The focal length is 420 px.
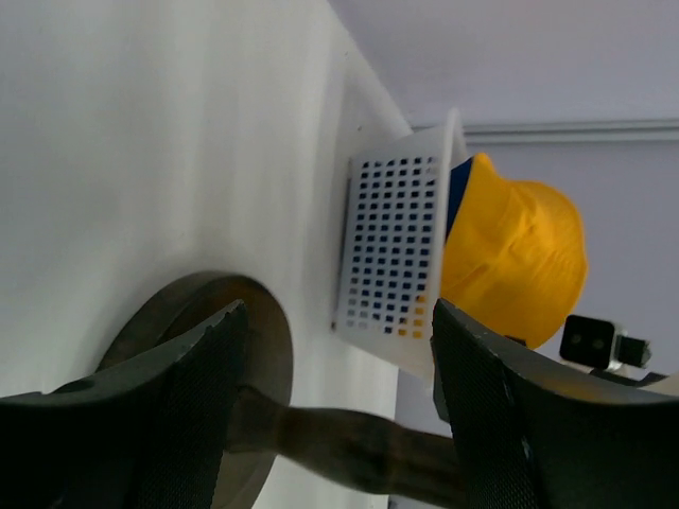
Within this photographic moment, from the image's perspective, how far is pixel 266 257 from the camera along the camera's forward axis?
0.285m

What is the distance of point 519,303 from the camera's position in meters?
0.376

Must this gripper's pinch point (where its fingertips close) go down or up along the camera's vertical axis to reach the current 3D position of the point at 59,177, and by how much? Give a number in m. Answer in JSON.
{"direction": "up", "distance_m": 0.046}

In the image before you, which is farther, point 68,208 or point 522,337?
point 522,337

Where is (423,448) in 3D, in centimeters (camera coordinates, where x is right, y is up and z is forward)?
(3.7, -8.7, 18.7)

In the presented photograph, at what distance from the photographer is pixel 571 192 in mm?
749

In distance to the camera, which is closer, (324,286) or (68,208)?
(68,208)

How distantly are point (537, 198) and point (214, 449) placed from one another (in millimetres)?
351

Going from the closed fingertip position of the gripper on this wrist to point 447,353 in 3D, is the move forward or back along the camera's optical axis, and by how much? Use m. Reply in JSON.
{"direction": "back", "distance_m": 0.021}

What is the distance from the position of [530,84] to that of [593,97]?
116 millimetres

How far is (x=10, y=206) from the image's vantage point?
13.1cm

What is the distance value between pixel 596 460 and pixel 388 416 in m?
0.697

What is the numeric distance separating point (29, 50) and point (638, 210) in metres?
0.847

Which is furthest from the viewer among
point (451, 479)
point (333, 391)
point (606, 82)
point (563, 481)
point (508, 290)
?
point (606, 82)

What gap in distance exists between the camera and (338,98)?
1.275 feet

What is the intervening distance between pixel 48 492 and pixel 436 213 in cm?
33.5

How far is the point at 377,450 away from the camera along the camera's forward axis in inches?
7.36

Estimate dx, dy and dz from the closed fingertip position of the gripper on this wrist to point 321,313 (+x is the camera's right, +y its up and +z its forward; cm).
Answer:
(-1.8, -3.4, 23.7)

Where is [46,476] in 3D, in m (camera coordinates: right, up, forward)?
(-0.039, -0.029, 0.054)

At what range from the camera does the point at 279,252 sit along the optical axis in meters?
0.302

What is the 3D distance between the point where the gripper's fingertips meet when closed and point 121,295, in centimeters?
9.5

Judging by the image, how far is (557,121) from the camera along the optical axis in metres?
0.732

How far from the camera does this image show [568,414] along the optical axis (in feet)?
0.198

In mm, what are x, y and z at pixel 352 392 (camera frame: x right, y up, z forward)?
(12, -162, 495)

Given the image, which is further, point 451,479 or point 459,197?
point 459,197

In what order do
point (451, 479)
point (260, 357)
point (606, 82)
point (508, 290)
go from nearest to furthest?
point (451, 479), point (260, 357), point (508, 290), point (606, 82)

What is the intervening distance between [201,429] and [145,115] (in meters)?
0.139
